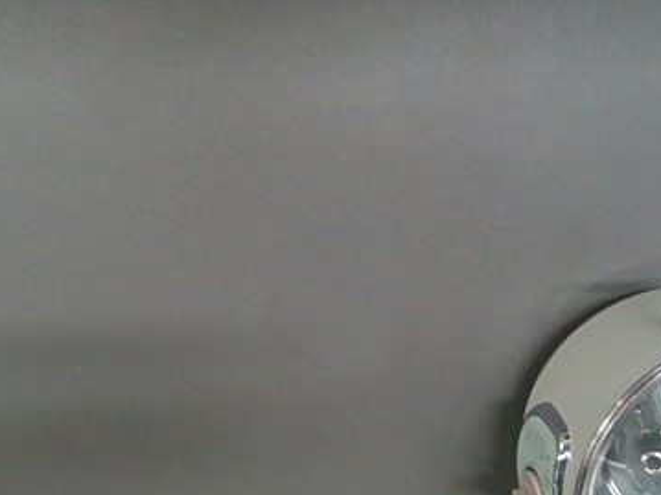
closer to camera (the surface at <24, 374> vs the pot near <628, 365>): The pot near <628, 365>.
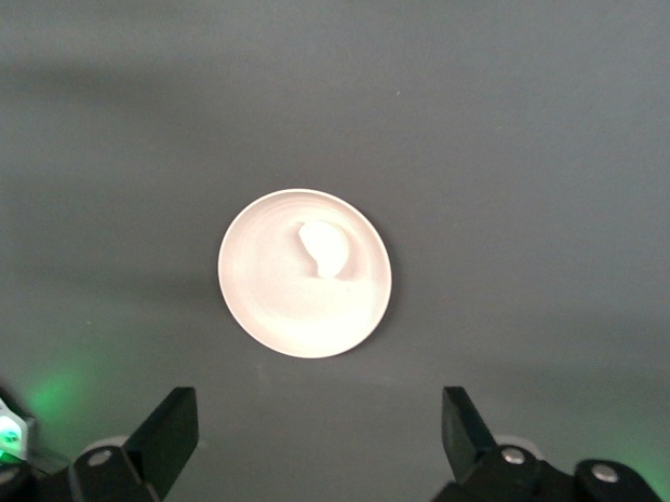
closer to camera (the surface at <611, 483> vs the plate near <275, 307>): The surface at <611, 483>.
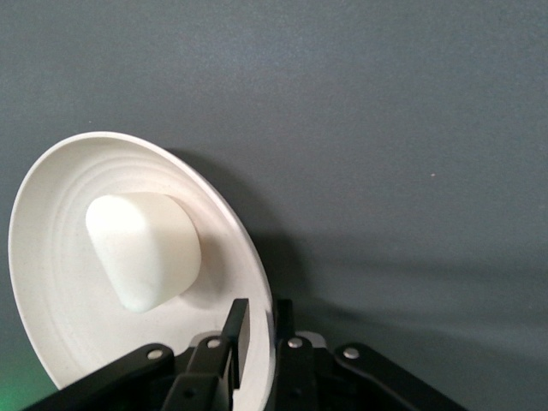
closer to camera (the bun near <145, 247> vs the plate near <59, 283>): The bun.
